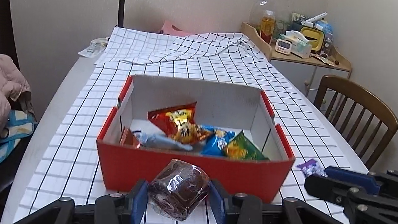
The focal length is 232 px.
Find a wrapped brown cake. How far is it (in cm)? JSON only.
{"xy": [179, 189], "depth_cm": 13.8}
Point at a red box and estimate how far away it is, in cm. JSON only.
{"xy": [242, 176], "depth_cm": 31.1}
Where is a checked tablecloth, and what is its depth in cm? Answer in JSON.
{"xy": [63, 139], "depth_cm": 44.4}
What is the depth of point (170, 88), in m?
0.474
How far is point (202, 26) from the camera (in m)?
1.131
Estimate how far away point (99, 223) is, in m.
0.076
